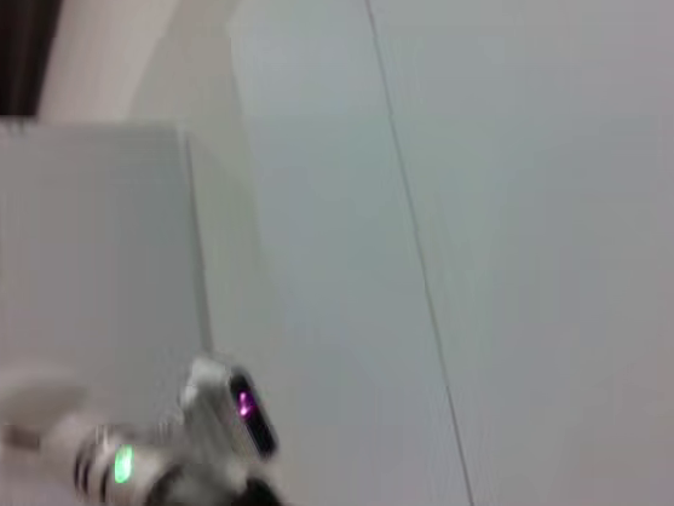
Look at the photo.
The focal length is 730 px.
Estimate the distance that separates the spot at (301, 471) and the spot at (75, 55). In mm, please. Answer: About 2218 millimetres
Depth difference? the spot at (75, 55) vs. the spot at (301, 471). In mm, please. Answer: About 1714 millimetres
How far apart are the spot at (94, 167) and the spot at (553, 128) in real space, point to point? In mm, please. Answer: About 1121 millimetres
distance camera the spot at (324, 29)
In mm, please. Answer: About 988 millimetres
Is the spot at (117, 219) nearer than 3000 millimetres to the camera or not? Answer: Yes
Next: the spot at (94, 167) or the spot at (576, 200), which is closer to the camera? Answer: The spot at (576, 200)
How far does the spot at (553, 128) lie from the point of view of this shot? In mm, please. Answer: About 623 millimetres
